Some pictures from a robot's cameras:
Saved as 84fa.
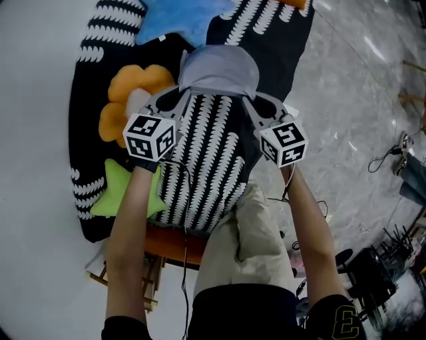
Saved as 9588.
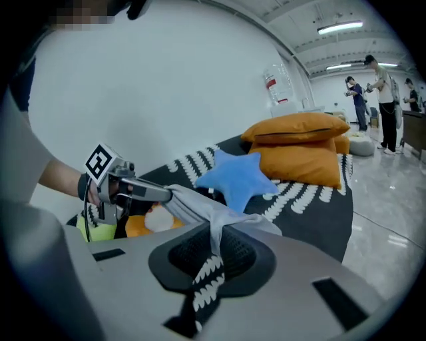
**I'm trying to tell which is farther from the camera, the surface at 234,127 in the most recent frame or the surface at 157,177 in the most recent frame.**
surface at 234,127 in the most recent frame

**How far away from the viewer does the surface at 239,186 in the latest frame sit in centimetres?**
40.2

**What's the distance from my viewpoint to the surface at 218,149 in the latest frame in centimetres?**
58.0

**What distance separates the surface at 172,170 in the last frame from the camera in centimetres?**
48.2

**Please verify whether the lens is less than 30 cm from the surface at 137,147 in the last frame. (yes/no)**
No.

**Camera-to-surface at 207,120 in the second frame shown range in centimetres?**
62.4

